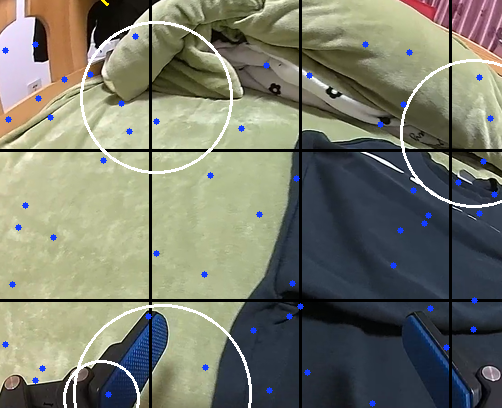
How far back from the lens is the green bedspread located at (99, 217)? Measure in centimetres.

24.9 centimetres

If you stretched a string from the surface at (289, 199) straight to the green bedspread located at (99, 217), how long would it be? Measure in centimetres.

19.0 centimetres

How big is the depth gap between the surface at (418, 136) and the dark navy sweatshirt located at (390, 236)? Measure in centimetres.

20.5 centimetres

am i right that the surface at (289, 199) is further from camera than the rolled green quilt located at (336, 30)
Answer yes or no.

no

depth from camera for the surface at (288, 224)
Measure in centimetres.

23.8 centimetres

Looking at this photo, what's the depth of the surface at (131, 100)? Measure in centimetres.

46.9 centimetres

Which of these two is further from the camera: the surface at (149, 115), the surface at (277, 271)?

the surface at (149, 115)

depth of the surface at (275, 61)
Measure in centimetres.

46.5 centimetres

